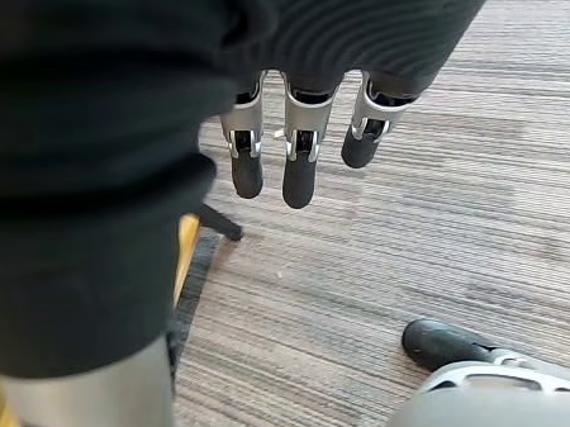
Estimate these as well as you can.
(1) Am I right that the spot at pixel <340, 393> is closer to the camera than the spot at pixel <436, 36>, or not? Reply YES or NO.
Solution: NO
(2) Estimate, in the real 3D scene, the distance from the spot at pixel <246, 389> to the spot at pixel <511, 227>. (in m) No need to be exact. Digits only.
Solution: 0.45
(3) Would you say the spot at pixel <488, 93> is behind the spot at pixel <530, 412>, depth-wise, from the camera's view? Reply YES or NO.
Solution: YES
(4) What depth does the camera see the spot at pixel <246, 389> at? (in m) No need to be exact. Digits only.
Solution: 0.58
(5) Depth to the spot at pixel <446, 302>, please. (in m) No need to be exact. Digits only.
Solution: 0.53
